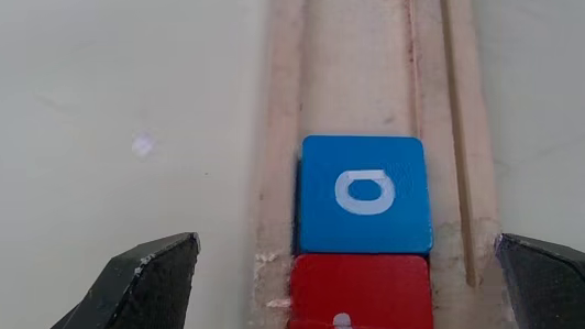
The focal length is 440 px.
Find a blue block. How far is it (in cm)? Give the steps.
Position in the image: (365, 204)
Endpoints: (300, 194), (428, 196)
Size in pixels = √((428 - 300)² + (196 - 194)²) = 128 px
Physical size ≈ 3.0 cm
Depth = focal length · physical size / size in pixels = 440 · 3.0 / 128 = 10.3 cm
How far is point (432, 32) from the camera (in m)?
0.127
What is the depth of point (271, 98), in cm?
12.0
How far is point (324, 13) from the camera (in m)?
0.131
